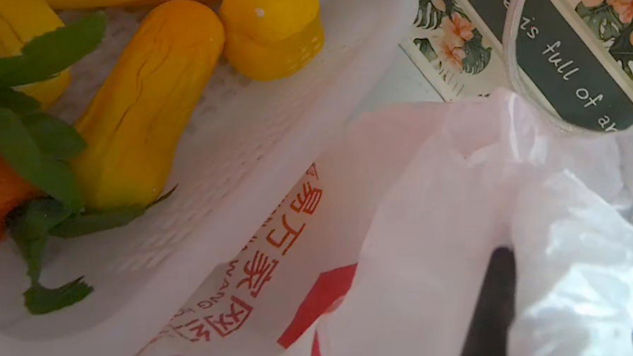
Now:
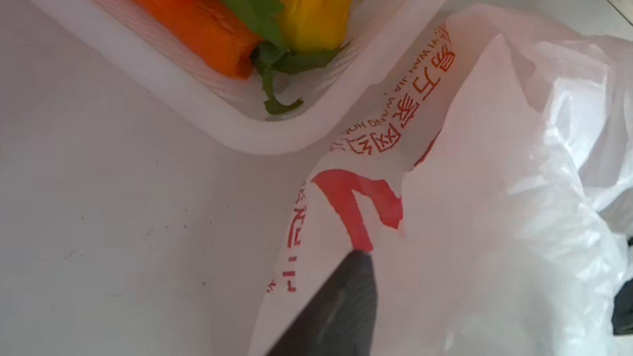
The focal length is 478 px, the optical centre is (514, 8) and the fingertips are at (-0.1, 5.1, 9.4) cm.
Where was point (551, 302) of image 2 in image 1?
out of view
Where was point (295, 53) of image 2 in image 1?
[91, 212]
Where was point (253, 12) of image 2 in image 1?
[36, 152]
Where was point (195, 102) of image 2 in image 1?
out of view
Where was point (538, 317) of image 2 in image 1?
out of view
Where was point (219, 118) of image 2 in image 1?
out of view
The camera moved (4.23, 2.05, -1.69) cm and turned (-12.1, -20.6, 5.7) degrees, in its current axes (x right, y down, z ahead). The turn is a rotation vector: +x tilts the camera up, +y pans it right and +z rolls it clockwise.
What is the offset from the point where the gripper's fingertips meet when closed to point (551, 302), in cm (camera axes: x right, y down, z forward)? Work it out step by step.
In image 1: out of view, so can't triangulate
Depth by eye ≈ 11.7 cm
Right of the camera ≈ 0.9 cm
Down from the camera ≈ 6.7 cm
From the fingertips = (right, down, depth) - fingertips = (0.9, 6.7, 11.7) - (-0.1, 5.1, 9.4) = (1.0, 1.6, 2.3) cm
Between the fingers? no
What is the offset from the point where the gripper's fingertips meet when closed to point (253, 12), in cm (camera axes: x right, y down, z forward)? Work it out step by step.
In image 1: (36, 152)
Lens distortion: small
With the camera's turn undone = (36, 152) rotated by (12.1, 20.6, -5.7) degrees = (315, 55)
Shift in x = 315 - 253 = 62 px
Pixels from centre = 315 - 514 = -199 px
Depth = (focal length * move right - pixels from centre * move ahead) / shift = (478 * 4.23 - (-199) * (-1.69)) / 62 = (2021.94 - 336.31) / 62 = 1685.63 / 62 = 27.2 cm
Right of the camera = (x - centre x) * depth / focal length = (253 - 514) * 27.2 / 478 = -14.9 cm
Down from the camera = (y - centre y) * depth / focal length = (12 - 8) * 27.2 / 478 = 0.2 cm
From the fingertips = (right, down, depth) - fingertips = (-14.9, 0.2, 27.2) - (-0.1, 5.1, 9.4) = (-14.8, -4.9, 17.8) cm
Between the fingers? no
